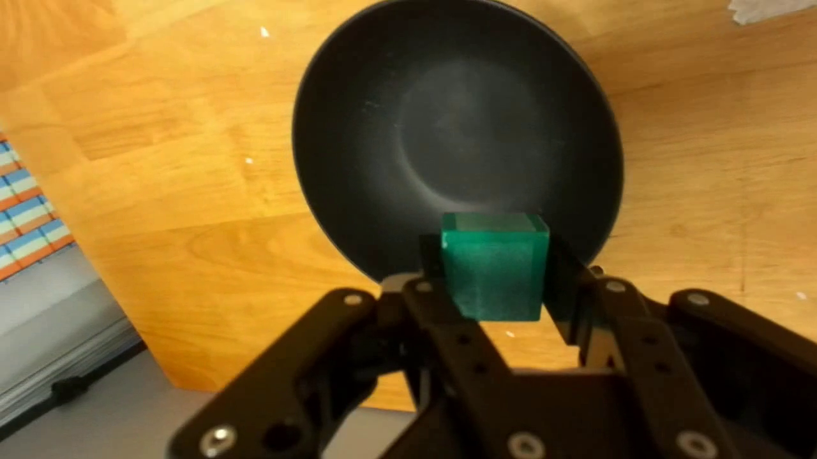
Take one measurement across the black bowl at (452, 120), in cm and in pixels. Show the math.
Actual size ≈ 17.1 cm
Edge pixels: (294, 148), (614, 120)
Size in pixels = √((614 - 294)² + (148 - 120)²) = 321 px
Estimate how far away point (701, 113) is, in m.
0.238
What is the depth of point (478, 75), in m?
0.263
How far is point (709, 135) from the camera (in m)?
0.241
